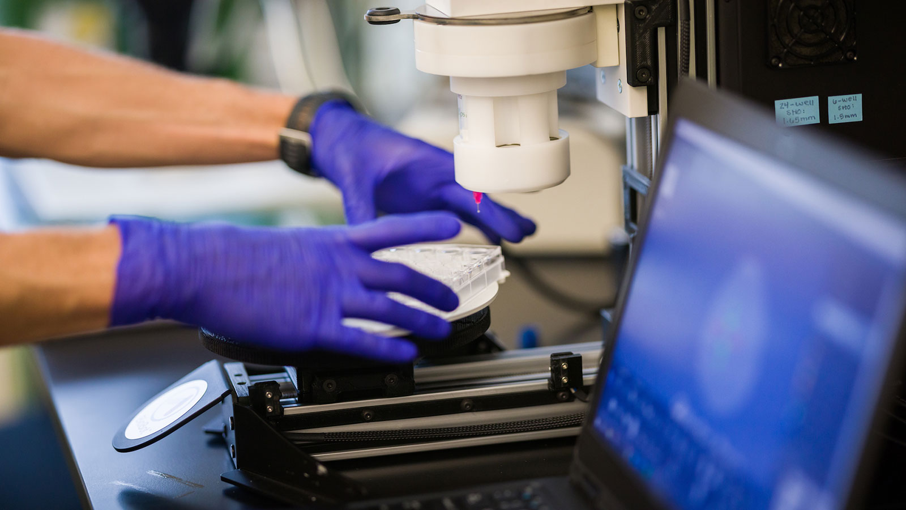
[INFO] distance camera to the purple nitrile glove @ [282, 283]: 797 mm
[INFO] sensor-to-white plastic housing @ [508, 96] distance: 847 mm
[INFO] depth at the black wristwatch @ [302, 127]: 1055 mm
[INFO] the white circular sticker disc @ [166, 409] distance to camera: 877 mm
[INFO] the spot at [637, 332] depth from viewpoint: 699 mm
[INFO] farther target (the spot at [286, 331], the spot at [644, 149]): the spot at [644, 149]
[INFO] Euclidean distance the purple nitrile glove @ [282, 283] to the white circular sticker disc @ [166, 409]: 147 mm
